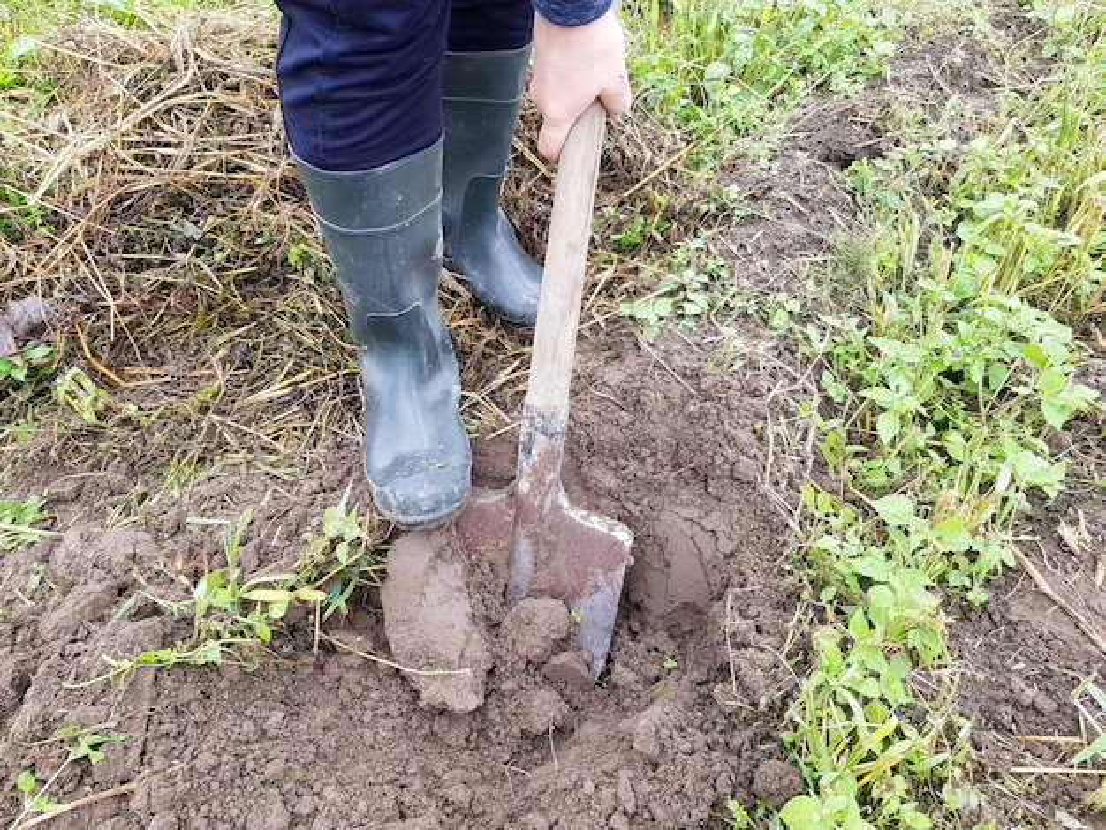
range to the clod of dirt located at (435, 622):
1.28 m.
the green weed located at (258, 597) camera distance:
1.19 m.
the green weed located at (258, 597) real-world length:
0.34 m.
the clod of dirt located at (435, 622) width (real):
0.10 m.
